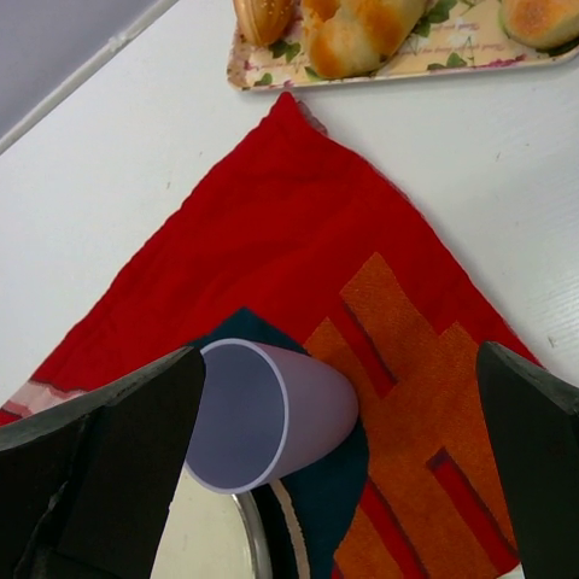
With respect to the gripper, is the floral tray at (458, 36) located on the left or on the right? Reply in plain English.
To bring the tool in line with the floral tray, nudge it right.
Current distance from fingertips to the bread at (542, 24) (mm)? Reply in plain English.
Measured at the fingertips, my distance to the bread at (542, 24) is 250mm.
